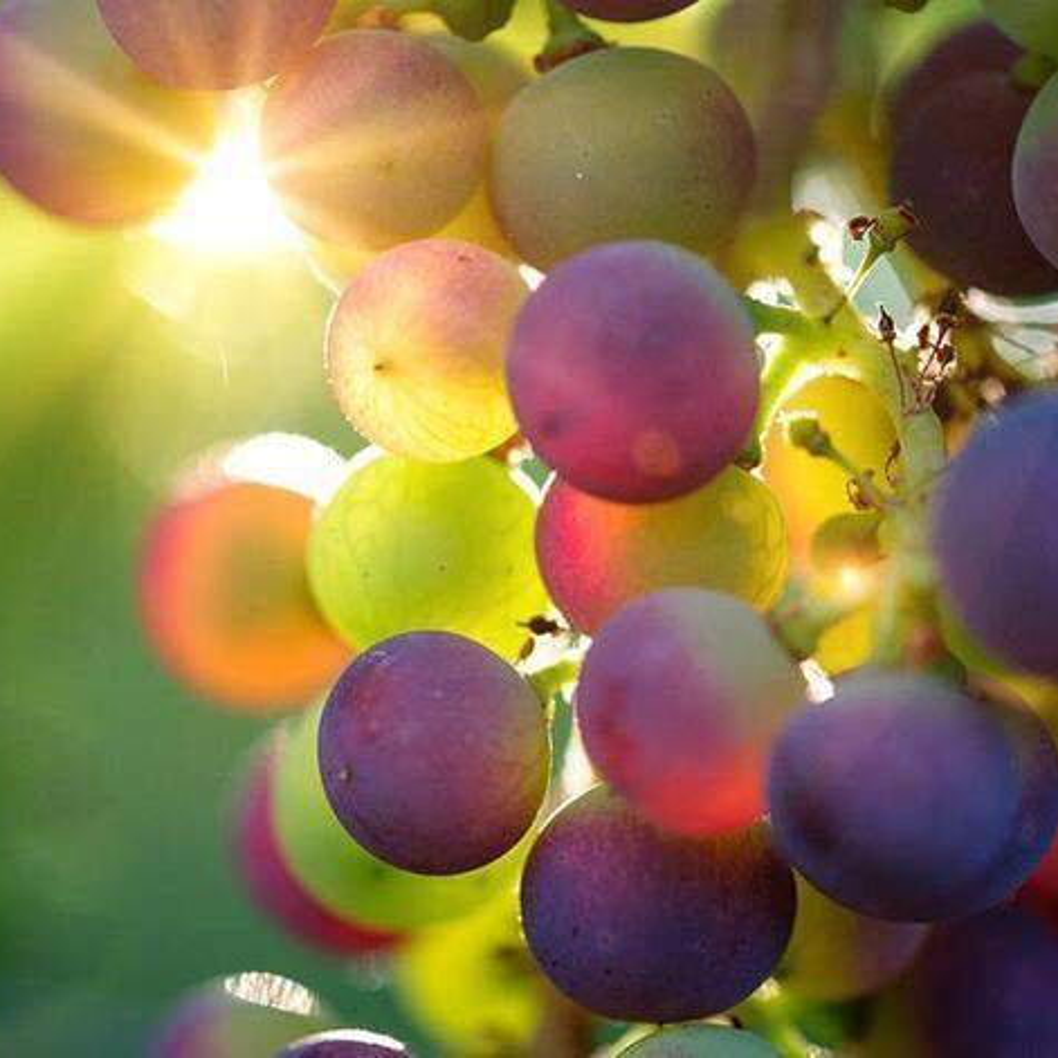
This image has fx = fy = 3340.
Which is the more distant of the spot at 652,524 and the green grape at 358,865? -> the green grape at 358,865
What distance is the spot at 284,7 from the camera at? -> approx. 17.1 cm
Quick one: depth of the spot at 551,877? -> approx. 16.7 cm
